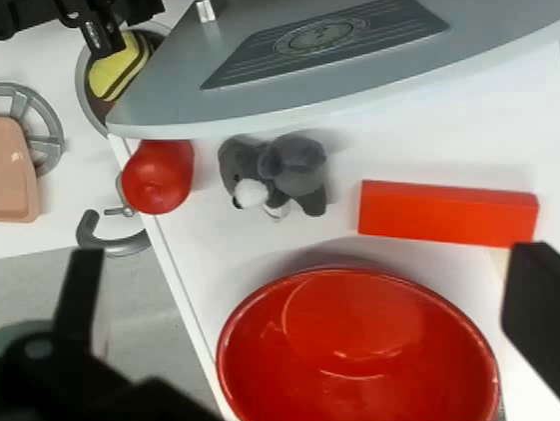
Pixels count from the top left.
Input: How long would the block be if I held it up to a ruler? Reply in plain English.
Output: I'd guess 9 centimetres.
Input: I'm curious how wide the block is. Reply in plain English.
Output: Around 3 centimetres, I'd say.
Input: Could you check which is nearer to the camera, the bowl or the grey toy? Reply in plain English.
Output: the grey toy
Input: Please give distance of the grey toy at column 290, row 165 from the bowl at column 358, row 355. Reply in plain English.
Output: Just about 16 centimetres.
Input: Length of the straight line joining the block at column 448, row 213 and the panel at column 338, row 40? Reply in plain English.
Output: Around 11 centimetres, point to point.
